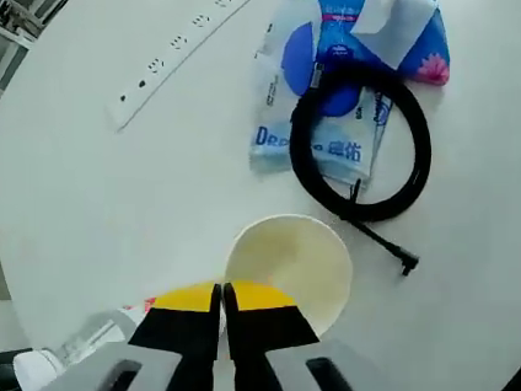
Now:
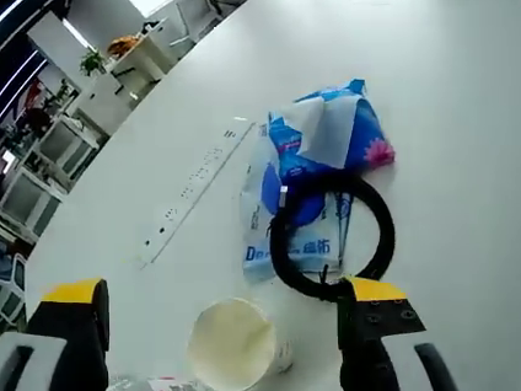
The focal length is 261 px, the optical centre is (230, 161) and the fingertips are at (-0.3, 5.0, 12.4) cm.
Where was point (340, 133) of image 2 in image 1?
[407, 31]
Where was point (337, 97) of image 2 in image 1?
out of view
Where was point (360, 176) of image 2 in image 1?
[407, 85]
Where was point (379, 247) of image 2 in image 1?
[414, 176]
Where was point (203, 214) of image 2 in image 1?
[198, 70]
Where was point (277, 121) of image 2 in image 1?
out of view
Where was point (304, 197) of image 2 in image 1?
[339, 83]
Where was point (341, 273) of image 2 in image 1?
[368, 192]
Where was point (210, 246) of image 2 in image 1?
[205, 114]
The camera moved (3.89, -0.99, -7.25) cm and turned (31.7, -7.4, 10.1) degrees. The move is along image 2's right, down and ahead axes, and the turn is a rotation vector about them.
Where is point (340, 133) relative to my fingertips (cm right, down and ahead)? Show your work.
In image 1: (407, 31)
Lens distortion: too large to triangulate
Depth ≈ 24.9 cm
Right of the camera ≈ 11.3 cm
Down from the camera ≈ -2.9 cm
Offset = (right, down, depth) − fingertips = (11.3, -2.9, 24.9) − (-0.3, 5.0, 12.4) = (11.6, -7.9, 12.5) cm
Between the fingers? no
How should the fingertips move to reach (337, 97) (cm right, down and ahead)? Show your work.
In image 1: out of view, so can't triangulate
Depth ≈ 25.1 cm
Right of the camera ≈ 11.2 cm
Down from the camera ≈ -6.7 cm
Offset = (right, down, depth) − fingertips = (11.2, -6.7, 25.1) − (-0.3, 5.0, 12.4) = (11.5, -11.7, 12.7) cm
Between the fingers? no
